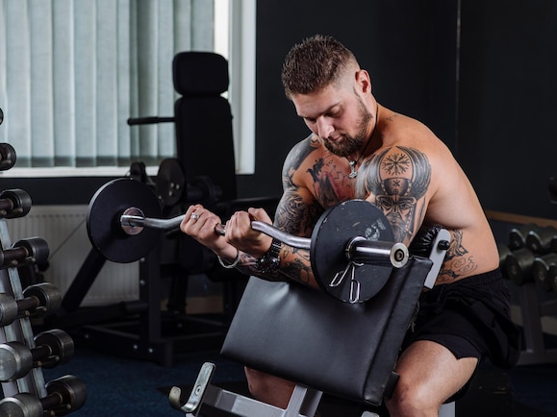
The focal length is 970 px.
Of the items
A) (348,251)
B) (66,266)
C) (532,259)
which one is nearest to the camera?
(348,251)

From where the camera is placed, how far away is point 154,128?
200 inches

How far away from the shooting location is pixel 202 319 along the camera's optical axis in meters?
4.52

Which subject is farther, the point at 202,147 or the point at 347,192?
the point at 202,147

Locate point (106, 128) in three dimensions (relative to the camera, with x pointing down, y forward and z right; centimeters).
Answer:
(-41, 495, -88)

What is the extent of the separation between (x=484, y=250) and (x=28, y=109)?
10.2 ft

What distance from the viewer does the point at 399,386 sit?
2033mm

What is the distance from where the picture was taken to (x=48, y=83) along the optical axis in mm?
4837

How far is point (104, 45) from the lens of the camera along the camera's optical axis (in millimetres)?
4911

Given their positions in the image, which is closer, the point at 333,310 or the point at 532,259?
the point at 333,310

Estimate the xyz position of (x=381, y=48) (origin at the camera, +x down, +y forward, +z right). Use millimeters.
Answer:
(-896, 5429, 576)

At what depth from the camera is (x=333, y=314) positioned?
6.64 ft

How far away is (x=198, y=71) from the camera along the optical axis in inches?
169

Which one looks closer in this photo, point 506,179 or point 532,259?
point 532,259

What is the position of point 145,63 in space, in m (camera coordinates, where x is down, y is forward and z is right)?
(-0.75, 5.02, -0.69)

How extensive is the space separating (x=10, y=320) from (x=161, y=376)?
1.38 metres

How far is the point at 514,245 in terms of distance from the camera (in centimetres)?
412

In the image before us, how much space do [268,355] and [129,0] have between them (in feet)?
10.6

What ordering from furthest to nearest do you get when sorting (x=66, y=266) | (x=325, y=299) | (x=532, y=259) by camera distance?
(x=66, y=266)
(x=532, y=259)
(x=325, y=299)

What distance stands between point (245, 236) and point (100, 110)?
3174 mm

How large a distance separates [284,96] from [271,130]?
0.19 metres

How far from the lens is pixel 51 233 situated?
4774mm

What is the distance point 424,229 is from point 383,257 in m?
0.49
